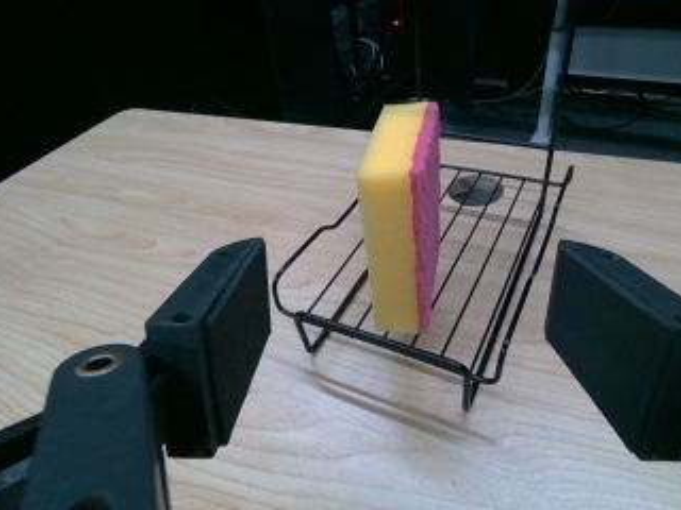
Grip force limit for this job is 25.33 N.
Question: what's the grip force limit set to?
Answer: 25.33 N

Question: Tell me how far it is between the surface at (407, 232) and the sponge at (401, 219). Use millimetres.
Answer: 8 millimeters

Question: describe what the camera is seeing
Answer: A yellow and pink sponge stands upright on a black wire rack on a light wood table, with dark gripper jaws on either side of the view.

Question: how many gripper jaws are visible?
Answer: two

